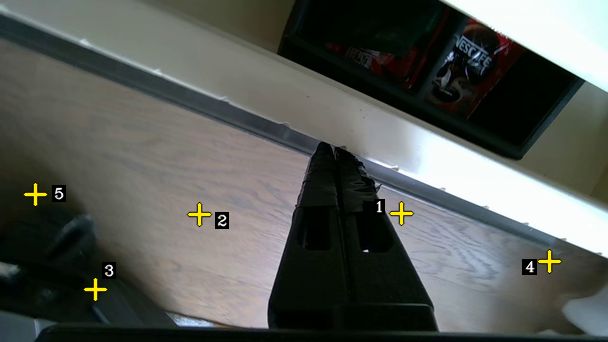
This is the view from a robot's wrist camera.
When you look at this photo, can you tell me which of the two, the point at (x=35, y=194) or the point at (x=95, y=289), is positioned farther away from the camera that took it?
the point at (x=35, y=194)
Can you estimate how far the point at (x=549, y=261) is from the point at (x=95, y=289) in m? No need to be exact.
0.81m
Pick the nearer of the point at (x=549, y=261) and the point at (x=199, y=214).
the point at (x=199, y=214)
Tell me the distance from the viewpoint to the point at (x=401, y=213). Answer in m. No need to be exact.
0.57m
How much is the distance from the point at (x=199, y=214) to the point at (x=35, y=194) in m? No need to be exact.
0.25m
